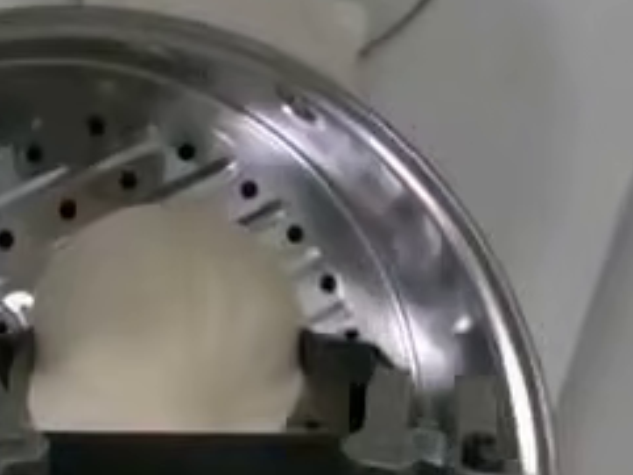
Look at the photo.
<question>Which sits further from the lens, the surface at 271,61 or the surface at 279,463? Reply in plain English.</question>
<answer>The surface at 271,61, by depth.</answer>
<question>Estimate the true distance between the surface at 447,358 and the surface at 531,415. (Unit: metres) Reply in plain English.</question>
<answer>About 0.030 m apart.</answer>
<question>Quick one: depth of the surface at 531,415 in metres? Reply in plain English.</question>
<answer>I'd say 0.303 m.</answer>
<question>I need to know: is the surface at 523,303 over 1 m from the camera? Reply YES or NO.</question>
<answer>NO</answer>
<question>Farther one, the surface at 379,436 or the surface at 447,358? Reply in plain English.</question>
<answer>Farther: the surface at 447,358</answer>
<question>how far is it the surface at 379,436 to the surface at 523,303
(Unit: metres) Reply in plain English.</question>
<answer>The distance is about 0.401 m.</answer>
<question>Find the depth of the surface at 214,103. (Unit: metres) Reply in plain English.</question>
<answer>I'd estimate 0.301 m.</answer>
